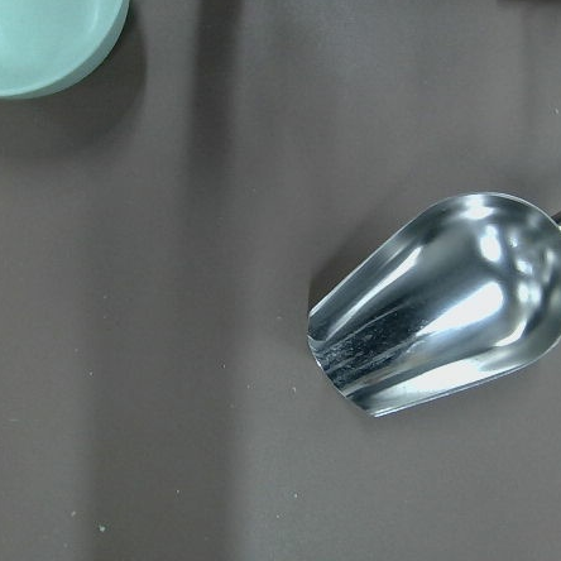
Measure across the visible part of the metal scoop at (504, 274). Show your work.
Physical span: about 9.2 cm
Opposite edges: (477, 194), (533, 361)
Apparent span = sqrt((533 - 477)^2 + (361 - 194)^2) = 176 px
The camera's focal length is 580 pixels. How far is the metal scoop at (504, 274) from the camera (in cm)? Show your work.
Depth = focal length * physical span / apparent span = 580 * 9.2 / 176 = 30.3 cm
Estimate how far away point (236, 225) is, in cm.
34.8
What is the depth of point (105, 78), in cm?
35.2
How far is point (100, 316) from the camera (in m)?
0.35
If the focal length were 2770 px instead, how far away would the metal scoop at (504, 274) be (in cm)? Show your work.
Depth = focal length * physical span / apparent span = 2770 * 9.2 / 176 = 144.8 cm
